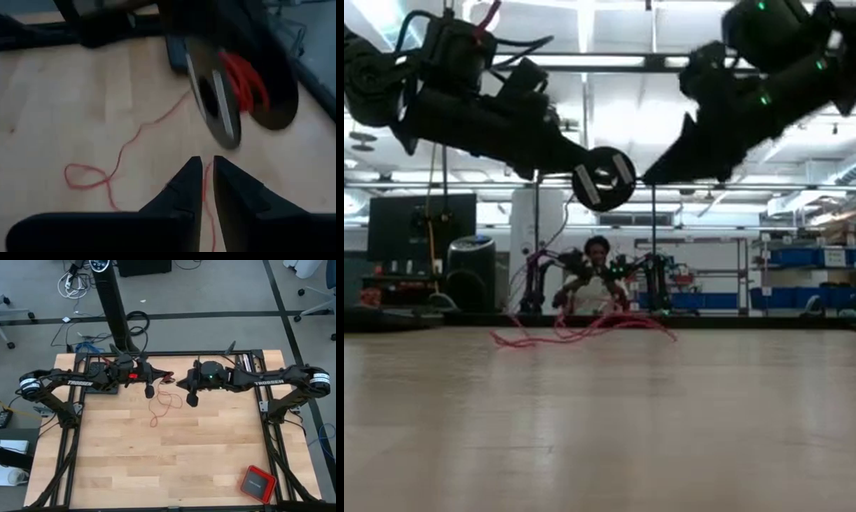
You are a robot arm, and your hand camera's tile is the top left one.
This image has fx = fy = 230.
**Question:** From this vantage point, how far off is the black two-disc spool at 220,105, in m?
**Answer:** 0.118m, roughly.

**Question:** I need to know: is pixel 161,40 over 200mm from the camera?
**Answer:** yes

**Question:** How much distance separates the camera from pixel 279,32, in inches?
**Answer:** Roughly 77.4in from the viewpoint.

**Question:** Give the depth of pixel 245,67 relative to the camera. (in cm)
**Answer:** It's 11.6cm away.

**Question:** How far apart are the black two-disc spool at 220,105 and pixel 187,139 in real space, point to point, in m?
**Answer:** roughly 0.207m

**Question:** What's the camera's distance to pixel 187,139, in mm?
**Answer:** That's 323mm.

